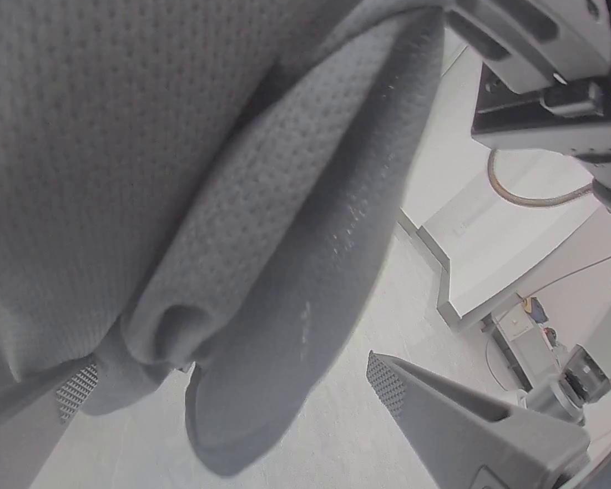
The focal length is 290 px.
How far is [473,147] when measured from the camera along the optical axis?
2.034m

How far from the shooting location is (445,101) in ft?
6.418

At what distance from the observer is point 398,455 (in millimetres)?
805

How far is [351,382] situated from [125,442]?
66.0 centimetres

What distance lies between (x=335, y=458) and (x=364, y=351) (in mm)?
400

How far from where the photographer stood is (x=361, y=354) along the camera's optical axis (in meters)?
0.983

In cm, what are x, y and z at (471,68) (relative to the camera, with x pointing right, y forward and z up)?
(126.4, 178.1, 118.6)

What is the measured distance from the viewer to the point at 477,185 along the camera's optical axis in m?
2.203

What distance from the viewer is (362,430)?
76.8cm

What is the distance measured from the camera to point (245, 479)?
469mm

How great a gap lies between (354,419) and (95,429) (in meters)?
0.664

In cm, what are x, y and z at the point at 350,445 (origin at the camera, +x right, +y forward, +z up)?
(14.4, 70.6, -53.0)

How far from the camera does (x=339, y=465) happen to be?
2.114ft

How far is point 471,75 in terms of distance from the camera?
180.7 centimetres

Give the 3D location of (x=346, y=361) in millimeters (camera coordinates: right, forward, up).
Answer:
(139, 906, -365)
